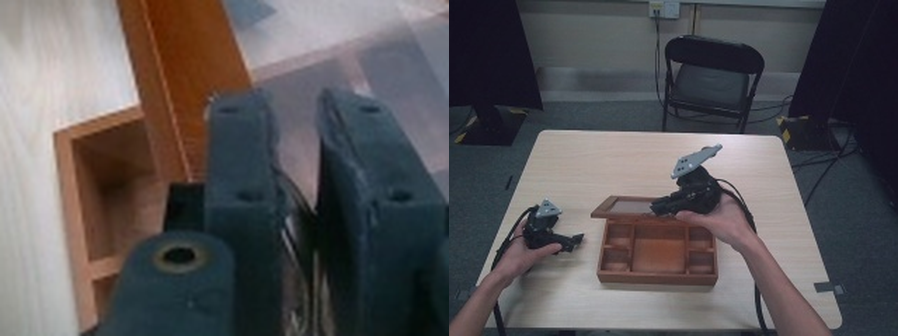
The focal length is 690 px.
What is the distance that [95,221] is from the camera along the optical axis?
0.279 m

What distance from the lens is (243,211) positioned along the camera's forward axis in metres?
0.078

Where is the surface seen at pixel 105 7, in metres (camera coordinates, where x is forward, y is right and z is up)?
(0.394, -0.070, 0.094)

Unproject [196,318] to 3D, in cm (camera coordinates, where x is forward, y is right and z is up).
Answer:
(6.2, -0.2, -1.3)

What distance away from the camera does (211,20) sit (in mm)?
172

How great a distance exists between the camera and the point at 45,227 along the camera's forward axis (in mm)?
334

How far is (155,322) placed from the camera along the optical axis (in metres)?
0.062

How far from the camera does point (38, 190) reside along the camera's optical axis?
0.343 metres

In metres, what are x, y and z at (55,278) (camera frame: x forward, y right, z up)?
(0.321, -0.078, -0.050)

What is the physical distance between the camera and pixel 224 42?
16.9cm

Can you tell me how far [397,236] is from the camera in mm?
77

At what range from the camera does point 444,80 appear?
256 mm
